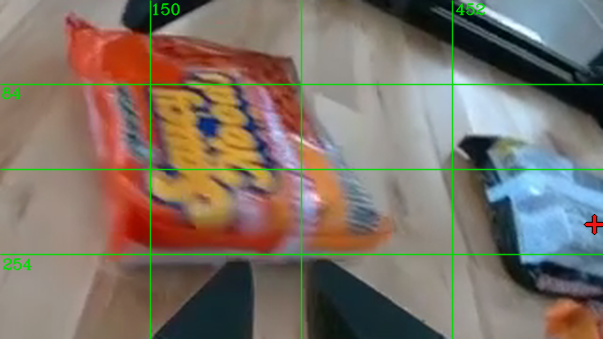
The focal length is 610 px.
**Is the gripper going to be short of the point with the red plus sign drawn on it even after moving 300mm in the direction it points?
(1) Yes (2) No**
(2)

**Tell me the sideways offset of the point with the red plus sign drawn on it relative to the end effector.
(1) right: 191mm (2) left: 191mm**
(1)

